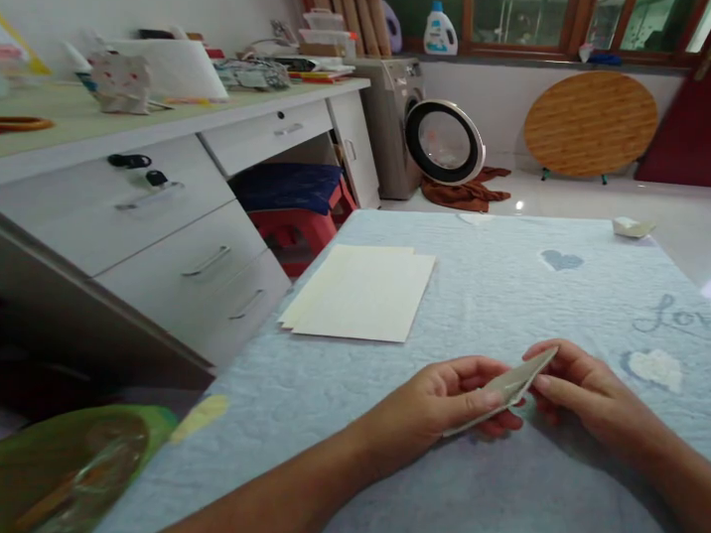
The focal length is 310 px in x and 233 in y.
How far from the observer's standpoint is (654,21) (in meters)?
1.00

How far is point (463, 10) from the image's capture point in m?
1.34

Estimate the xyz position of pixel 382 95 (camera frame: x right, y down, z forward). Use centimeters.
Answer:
(8.3, -95.1, 123.7)

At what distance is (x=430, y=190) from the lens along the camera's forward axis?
1758 millimetres

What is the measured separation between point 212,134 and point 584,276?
0.77m

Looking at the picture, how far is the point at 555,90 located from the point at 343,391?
6.855ft

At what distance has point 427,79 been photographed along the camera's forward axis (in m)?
1.61

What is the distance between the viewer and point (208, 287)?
2.660 ft

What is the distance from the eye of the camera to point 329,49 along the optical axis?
1.17 metres

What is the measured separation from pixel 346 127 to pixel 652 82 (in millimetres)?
1788

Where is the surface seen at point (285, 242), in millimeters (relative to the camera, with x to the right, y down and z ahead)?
(-285, -156, 1609)

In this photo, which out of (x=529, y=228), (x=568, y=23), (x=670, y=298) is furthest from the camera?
(x=568, y=23)

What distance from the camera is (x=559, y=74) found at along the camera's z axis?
1337mm

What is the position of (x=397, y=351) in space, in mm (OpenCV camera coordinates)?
(51, 129, 391)

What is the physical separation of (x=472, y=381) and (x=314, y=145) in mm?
1171

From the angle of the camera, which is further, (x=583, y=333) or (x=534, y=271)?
(x=534, y=271)

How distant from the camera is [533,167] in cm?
183.0

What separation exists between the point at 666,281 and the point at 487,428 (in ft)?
1.25

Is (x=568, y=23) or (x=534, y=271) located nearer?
(x=534, y=271)

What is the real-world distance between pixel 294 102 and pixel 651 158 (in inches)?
92.65

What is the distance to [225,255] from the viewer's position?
2.678 feet

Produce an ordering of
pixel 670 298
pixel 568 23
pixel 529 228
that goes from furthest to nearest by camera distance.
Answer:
pixel 568 23 > pixel 529 228 > pixel 670 298
